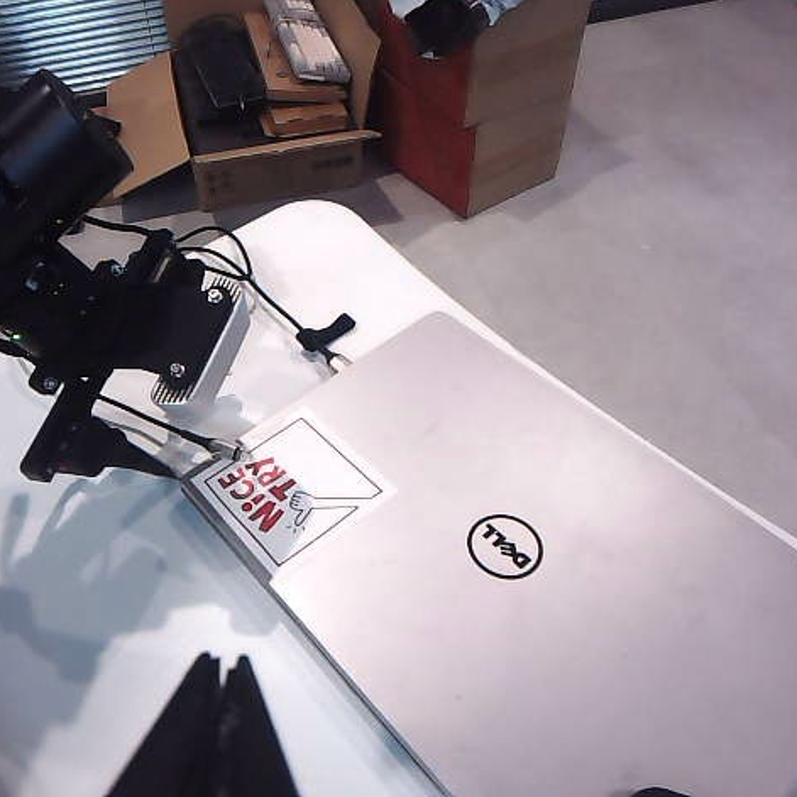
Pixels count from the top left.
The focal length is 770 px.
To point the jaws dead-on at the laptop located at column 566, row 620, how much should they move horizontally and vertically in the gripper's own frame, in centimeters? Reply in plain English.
The in-plane displacement from the gripper axis to the laptop located at column 566, row 620 amounts to 14.1 cm right and 22.7 cm down.
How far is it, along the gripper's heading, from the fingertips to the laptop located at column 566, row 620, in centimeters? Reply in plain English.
Looks like 21.7 cm.
